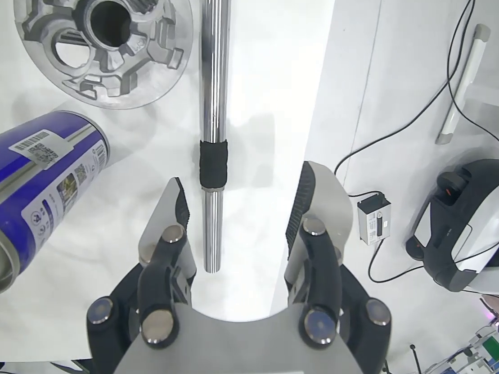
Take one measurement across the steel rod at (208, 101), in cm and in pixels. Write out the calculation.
Physical size ≈ 1.6 cm
Edge pixels: (199, 101), (226, 102)
Size in the image = sqrt((226 - 199)^2 + (102 - 101)^2) = 27 px
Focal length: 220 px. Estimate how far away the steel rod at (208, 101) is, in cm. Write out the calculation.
Depth = focal length * physical size / size in the image = 220 * 1.6 / 27 = 13.0 cm
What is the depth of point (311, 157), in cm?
80.5
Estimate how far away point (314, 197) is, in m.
0.093
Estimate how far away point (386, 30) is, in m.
0.651
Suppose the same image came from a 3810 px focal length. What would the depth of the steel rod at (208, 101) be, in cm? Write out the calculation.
Depth = focal length * physical size / size in the image = 3810 * 1.6 / 27 = 225.8 cm
